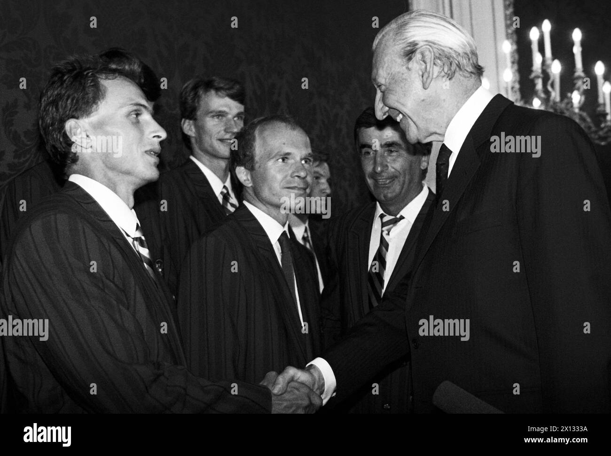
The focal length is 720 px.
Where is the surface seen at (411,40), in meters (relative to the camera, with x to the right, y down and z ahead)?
(0.31, -0.55, 2.11)

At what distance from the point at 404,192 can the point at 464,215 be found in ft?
4.12

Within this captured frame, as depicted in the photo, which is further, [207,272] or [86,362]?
[207,272]

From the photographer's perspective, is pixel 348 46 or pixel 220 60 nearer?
pixel 220 60

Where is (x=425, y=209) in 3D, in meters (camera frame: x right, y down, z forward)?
(0.51, -0.08, 3.10)

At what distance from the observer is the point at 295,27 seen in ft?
15.8

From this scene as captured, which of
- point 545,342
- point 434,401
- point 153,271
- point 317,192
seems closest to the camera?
point 434,401

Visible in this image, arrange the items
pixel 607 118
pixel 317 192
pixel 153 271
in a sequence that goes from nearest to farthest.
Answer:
1. pixel 153 271
2. pixel 317 192
3. pixel 607 118

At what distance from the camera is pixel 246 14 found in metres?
4.48

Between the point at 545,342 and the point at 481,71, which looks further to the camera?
the point at 481,71

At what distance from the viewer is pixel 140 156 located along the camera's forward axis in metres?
2.14

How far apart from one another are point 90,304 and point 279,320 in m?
0.83

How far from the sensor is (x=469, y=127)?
1995 mm

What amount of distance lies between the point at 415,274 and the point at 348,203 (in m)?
3.13

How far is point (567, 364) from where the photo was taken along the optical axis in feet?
5.33

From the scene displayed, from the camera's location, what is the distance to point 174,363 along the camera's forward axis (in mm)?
1991

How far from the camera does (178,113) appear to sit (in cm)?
397

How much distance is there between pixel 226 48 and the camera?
4328 mm

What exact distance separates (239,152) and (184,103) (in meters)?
0.90

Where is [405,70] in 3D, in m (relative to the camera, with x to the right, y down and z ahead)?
(0.30, -0.47, 2.13)

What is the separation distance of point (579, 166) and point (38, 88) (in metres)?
2.52

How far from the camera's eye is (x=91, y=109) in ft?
6.90

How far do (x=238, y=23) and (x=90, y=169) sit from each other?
8.51 feet
